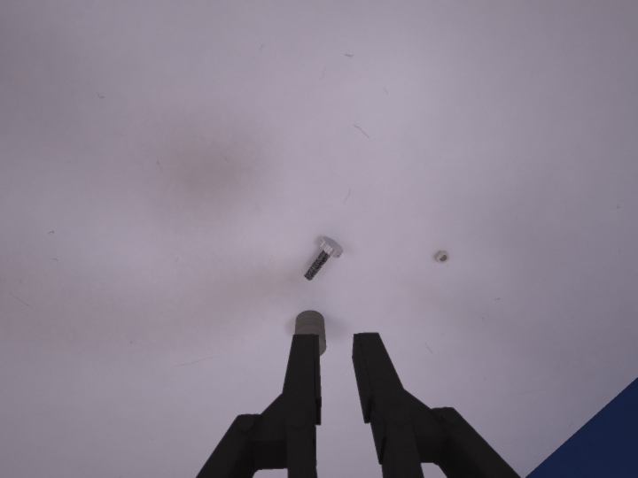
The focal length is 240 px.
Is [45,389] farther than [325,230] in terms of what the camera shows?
Yes

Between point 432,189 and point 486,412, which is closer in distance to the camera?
point 432,189

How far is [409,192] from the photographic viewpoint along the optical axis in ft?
0.59

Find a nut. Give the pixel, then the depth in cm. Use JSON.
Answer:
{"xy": [443, 258], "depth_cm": 20.2}

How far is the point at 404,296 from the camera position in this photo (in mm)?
220

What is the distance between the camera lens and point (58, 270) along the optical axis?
0.20 metres

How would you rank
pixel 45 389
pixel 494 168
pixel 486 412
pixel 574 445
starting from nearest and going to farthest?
pixel 494 168
pixel 45 389
pixel 486 412
pixel 574 445

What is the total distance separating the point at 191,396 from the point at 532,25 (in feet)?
1.38

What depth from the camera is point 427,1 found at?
133 millimetres

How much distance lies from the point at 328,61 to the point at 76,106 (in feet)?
0.51

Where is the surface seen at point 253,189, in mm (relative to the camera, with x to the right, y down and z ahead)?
(-47, -35, 173)

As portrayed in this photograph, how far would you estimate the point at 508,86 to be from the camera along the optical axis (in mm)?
152

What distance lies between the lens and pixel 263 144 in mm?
161

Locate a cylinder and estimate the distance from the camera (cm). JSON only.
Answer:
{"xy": [312, 326], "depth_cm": 20.4}

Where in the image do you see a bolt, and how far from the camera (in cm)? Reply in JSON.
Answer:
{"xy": [329, 249], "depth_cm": 17.6}

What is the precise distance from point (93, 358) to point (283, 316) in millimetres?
195

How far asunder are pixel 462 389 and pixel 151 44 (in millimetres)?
414

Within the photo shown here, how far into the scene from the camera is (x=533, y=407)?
11.90 inches

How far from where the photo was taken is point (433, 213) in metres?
0.19

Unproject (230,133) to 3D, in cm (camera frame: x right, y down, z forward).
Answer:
(-5.8, -6.9, 15.7)
